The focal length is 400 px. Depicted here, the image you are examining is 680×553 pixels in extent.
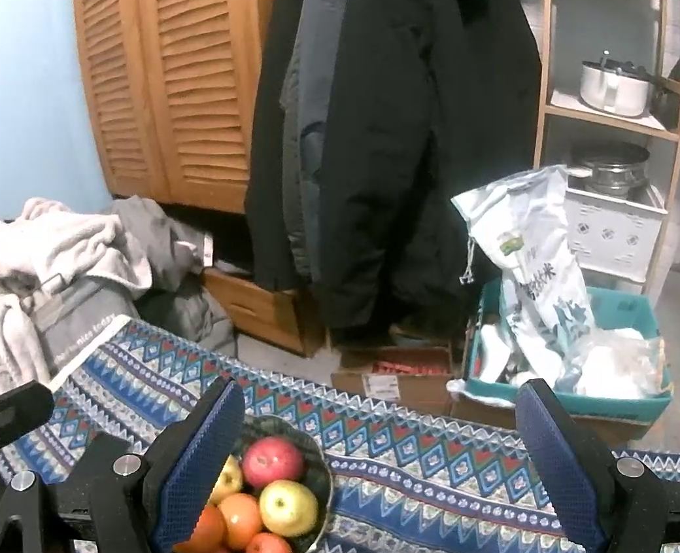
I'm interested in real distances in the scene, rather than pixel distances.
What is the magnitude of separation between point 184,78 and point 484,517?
992mm

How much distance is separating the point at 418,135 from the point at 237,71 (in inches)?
16.08

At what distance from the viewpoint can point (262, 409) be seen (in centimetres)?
54.7

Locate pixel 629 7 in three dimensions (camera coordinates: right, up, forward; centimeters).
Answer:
(67.2, 65.6, 61.4)

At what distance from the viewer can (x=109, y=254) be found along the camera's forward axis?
699 millimetres

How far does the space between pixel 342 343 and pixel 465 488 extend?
2.063 feet

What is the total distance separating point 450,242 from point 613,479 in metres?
0.630

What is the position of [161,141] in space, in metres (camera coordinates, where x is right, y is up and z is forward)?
(-0.473, 0.348, 0.945)

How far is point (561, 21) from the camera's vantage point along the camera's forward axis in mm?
731

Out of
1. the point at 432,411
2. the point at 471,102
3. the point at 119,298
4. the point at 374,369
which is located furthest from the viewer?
the point at 374,369

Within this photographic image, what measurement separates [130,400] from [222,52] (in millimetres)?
678

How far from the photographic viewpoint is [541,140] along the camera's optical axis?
665 millimetres

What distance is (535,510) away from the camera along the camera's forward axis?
37.3 centimetres

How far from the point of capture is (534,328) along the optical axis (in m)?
0.608

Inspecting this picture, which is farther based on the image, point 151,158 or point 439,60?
point 151,158

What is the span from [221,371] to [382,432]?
0.897 ft

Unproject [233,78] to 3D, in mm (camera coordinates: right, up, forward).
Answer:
(-226, 403, 738)

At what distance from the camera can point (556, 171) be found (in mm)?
583

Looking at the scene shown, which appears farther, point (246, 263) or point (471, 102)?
point (246, 263)

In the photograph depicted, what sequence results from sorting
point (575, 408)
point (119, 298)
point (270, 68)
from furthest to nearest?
point (119, 298), point (270, 68), point (575, 408)

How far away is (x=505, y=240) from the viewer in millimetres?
560

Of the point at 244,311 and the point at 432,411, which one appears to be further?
the point at 244,311

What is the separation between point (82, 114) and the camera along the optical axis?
105.7cm
